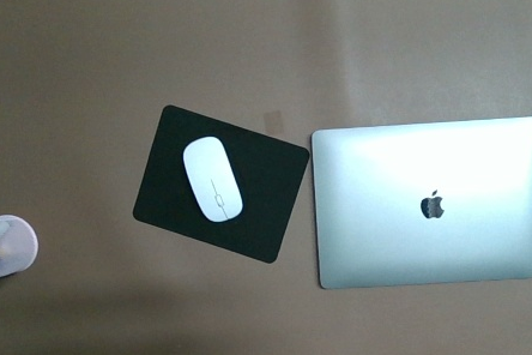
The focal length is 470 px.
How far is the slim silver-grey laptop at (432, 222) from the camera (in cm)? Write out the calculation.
True span ≈ 20.8 cm
Edges: (427, 123), (436, 282)
Apparent span = √((436 − 427)² + (282 − 123)²) = 159 px
Depth = focal length × true span ÷ apparent span = 470 × 20.8 ÷ 159 = 61.5 cm
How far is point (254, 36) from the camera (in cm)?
60.6
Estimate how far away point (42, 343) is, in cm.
65.8
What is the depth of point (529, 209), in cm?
60.7
